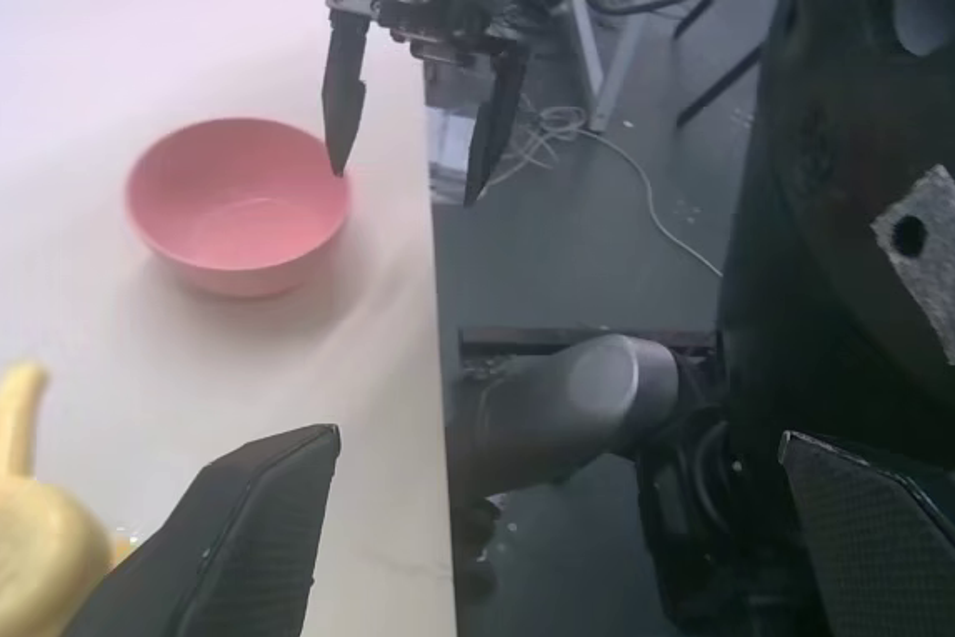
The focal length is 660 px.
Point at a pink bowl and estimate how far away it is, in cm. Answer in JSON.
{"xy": [240, 200], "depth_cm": 43.9}
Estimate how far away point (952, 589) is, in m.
0.067
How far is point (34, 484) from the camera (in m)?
0.113
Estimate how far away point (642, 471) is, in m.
0.474
